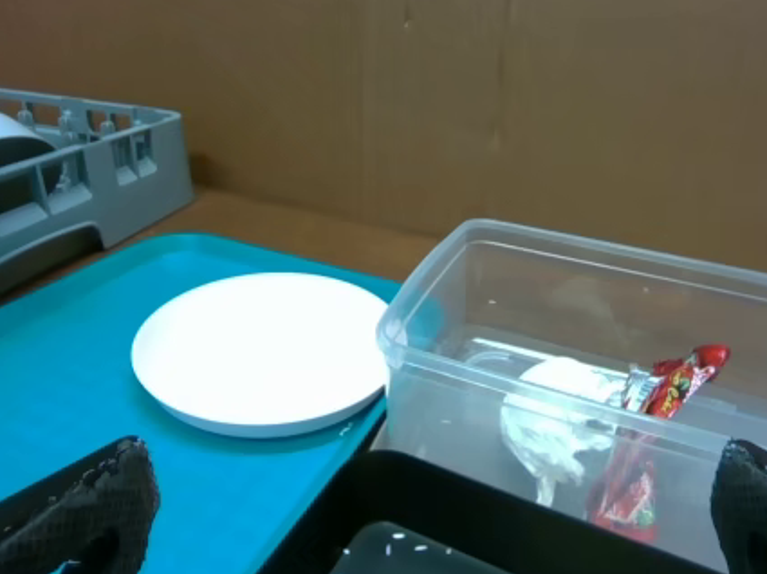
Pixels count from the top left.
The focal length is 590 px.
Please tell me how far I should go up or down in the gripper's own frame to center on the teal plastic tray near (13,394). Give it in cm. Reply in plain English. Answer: In the tool frame, the vertical correction needed to align with the teal plastic tray near (13,394) is 16.4 cm down.
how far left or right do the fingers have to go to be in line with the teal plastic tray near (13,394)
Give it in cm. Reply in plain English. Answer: The left-right offset of the teal plastic tray near (13,394) with respect to the end effector is 27.0 cm to the left.
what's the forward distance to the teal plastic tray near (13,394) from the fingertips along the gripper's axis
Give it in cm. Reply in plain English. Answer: For the fingertips to be even with the teal plastic tray near (13,394), the arm must advance 22.8 cm.
